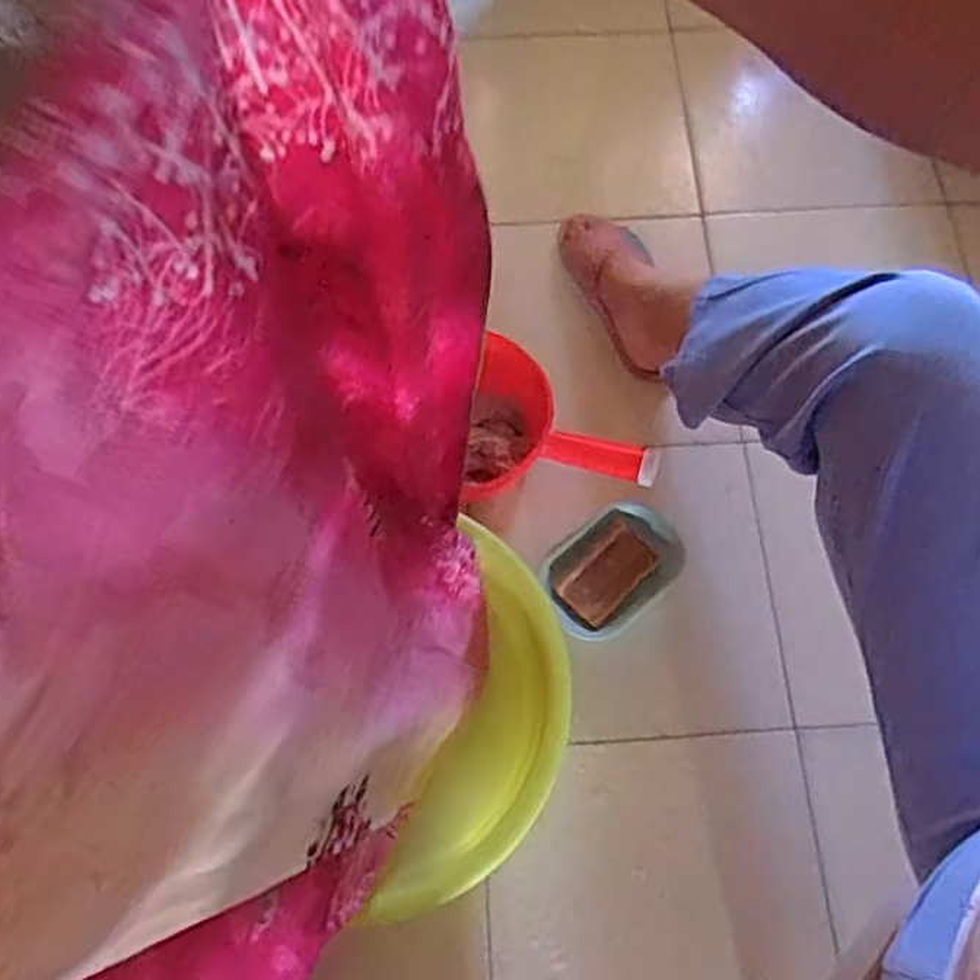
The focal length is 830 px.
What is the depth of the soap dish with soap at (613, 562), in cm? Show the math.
Endpoints: (561, 621), (673, 528)
Actual span ≈ 14.3 cm
Span in the image = √((673 − 561)² + (621 − 528)²) = 146 px
Depth = focal length × actual span ÷ span in the image = 830 × 14.3 ÷ 146 = 81.3 cm
